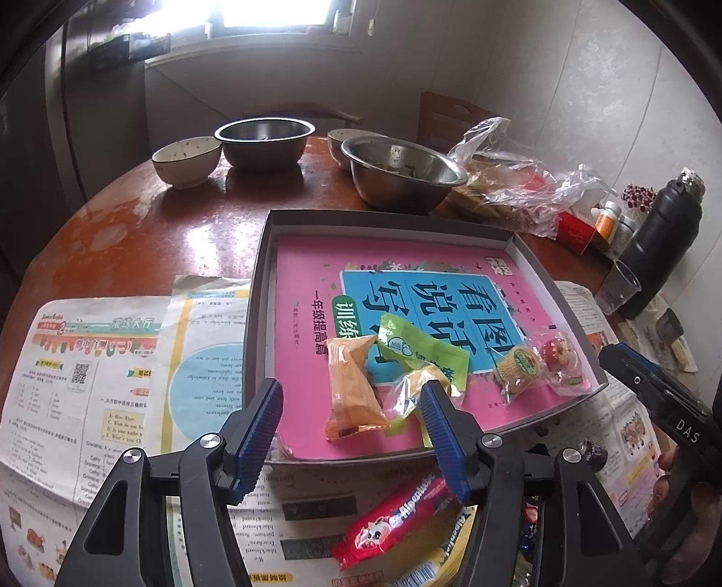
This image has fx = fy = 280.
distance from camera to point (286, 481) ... 6 inches.
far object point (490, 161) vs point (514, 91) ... Point (514, 91).
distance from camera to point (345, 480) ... 6 inches.
